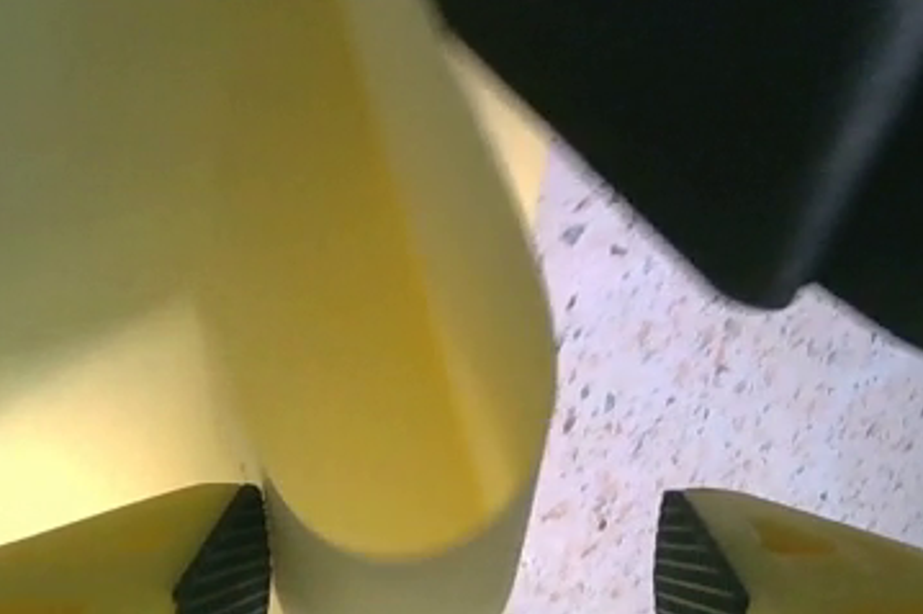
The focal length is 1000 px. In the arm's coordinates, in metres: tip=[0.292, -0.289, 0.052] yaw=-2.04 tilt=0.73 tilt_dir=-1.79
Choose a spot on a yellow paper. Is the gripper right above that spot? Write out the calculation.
Yellow paper: pixel (129, 209)
Going straight down, the gripper lands at: (244, 370)
Gap right in the image ≈ -0.012 m
Gap up in the image ≈ 0.024 m
Image right, in the arm's axes = (cos(yaw), sin(yaw)) = (cos(-2.04), sin(-2.04)) = (-0.452, -0.892)
Image up, in the arm's axes = (-sin(yaw), cos(yaw)) = (0.892, -0.452)
Move = gap right × image right + gap up × image up = -0.012 × (-0.452, -0.892) + 0.024 × (0.892, -0.452) = (0.027, 0.000) m
Goal = tip + move = (0.292, -0.289) + (0.027, 0.000) = (0.319, -0.289) m
Distance to move = √(0.027² + 0.000²) = 0.027 m
Lined up (within 0.02 m)? 0.027 ≥ 0.02, so no
